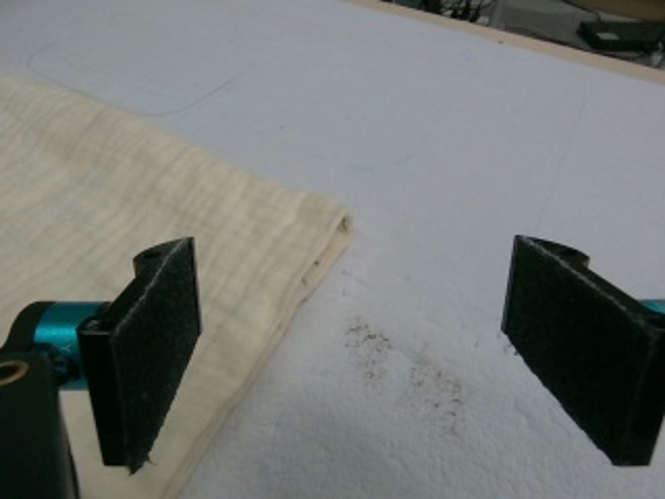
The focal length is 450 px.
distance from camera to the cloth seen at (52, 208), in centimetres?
21

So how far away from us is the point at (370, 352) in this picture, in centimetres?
17

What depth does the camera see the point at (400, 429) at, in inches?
6

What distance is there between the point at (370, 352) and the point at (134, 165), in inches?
6

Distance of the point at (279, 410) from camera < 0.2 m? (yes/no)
Yes.

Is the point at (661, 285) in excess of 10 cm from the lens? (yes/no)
Yes.

